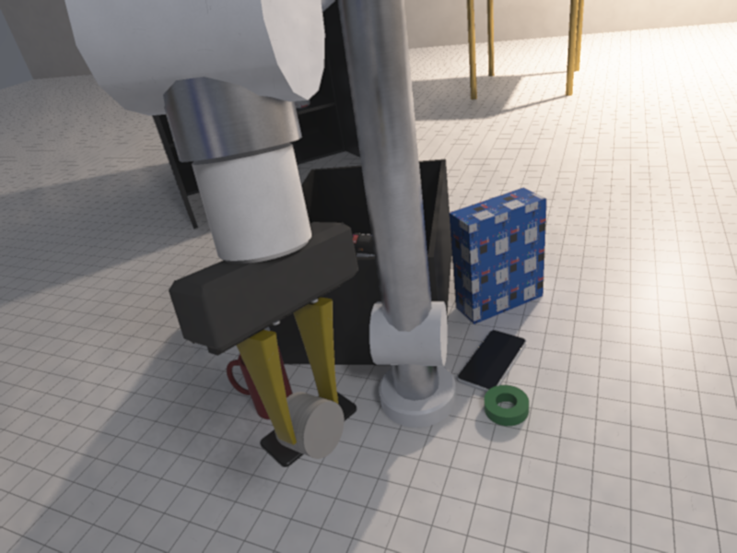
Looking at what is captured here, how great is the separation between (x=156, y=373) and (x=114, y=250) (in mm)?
639

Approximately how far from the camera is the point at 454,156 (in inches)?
68.14

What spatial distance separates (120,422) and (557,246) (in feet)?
3.106

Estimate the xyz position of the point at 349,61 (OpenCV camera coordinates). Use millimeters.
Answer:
(-21, -237, 583)

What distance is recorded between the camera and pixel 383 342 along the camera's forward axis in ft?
2.452

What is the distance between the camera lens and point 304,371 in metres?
0.954

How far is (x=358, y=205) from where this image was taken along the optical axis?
3.977 feet

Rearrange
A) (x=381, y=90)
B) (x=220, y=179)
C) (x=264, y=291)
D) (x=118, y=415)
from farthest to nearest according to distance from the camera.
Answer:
(x=118, y=415) > (x=381, y=90) > (x=264, y=291) > (x=220, y=179)

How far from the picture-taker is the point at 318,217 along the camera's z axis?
3.938 feet

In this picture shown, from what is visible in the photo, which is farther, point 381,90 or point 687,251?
point 687,251

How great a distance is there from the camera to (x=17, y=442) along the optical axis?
0.908 m

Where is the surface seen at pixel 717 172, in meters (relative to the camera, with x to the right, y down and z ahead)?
(0.900, -0.267, 1.367)

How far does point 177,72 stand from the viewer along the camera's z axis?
0.263m

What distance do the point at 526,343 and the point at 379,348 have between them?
0.313 meters

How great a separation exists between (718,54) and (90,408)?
105.49 inches

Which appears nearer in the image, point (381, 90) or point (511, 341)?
point (381, 90)

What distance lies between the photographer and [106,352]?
109.2cm

